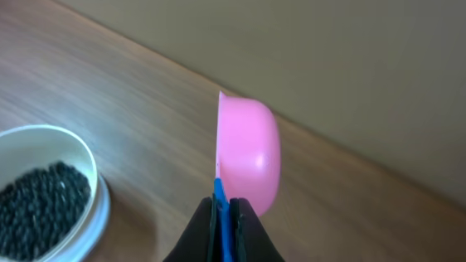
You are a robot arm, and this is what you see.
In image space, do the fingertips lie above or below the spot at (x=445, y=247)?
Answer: above
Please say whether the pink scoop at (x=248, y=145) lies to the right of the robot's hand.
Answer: yes
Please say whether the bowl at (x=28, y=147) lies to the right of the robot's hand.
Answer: no
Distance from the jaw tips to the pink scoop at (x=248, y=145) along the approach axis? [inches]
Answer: about 1.5 in
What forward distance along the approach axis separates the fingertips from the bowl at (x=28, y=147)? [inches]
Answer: about 8.7 in
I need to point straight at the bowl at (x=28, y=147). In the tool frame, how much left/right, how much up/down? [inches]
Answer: left: 10.1 in and down: 4.4 in
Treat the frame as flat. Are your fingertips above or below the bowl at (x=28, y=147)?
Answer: below
